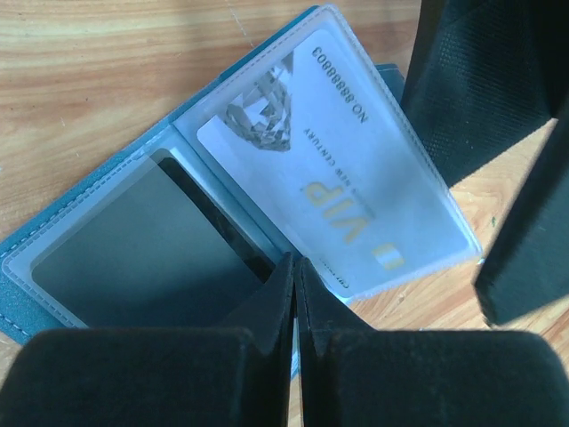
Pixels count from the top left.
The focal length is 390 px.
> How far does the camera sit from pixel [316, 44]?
About 10.2 cm.
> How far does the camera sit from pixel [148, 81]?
About 13.2 cm.
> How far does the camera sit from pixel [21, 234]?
About 11.3 cm.
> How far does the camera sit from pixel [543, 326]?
About 24.2 cm.
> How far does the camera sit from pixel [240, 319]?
About 8.8 cm.
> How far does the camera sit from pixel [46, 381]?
About 3.2 cm.
